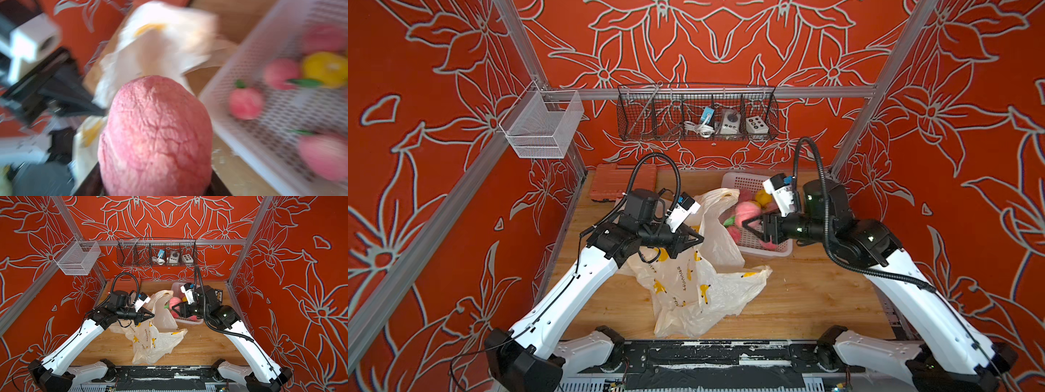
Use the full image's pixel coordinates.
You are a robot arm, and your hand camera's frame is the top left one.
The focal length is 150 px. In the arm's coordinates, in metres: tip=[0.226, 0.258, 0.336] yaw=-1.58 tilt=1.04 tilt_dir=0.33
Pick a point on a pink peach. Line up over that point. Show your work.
Pink peach: pixel (156, 144)
Going straight down, the gripper lands at: (153, 164)
Error right in the image: about 0.020 m
Error up in the image: about 0.006 m
Image right, in the arm's axes = (cos(yaw), sin(yaw)) = (cos(-1.58), sin(-1.58)) = (-0.009, -1.000)
Image up, in the arm's axes = (-sin(yaw), cos(yaw)) = (1.000, -0.009)
Move = error right * image right + error up * image up = 0.020 * (-0.009, -1.000) + 0.006 * (1.000, -0.009) = (0.006, -0.020) m
Goal = tip + move = (0.226, 0.258) + (0.006, -0.020) = (0.232, 0.238) m
Length of the move = sqrt(0.006^2 + (-0.020)^2) = 0.021 m
Lined up already (within 0.02 m)? 0.021 >= 0.02, so no
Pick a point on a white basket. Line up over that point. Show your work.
White basket: pixel (287, 109)
Going straight down, the gripper lands at: (153, 164)
Error right in the image: about 0.149 m
Error up in the image: about 0.099 m
Image right, in the arm's axes = (cos(yaw), sin(yaw)) = (cos(-1.58), sin(-1.58)) = (-0.009, -1.000)
Image up, in the arm's axes = (-sin(yaw), cos(yaw)) = (1.000, -0.009)
Move = error right * image right + error up * image up = 0.149 * (-0.009, -1.000) + 0.099 * (1.000, -0.009) = (0.098, -0.150) m
Goal = tip + move = (0.226, 0.258) + (0.098, -0.150) = (0.324, 0.108) m
Length of the move = sqrt(0.098^2 + (-0.150)^2) = 0.179 m
Lined up already (within 0.02 m)? 0.179 >= 0.02, so no
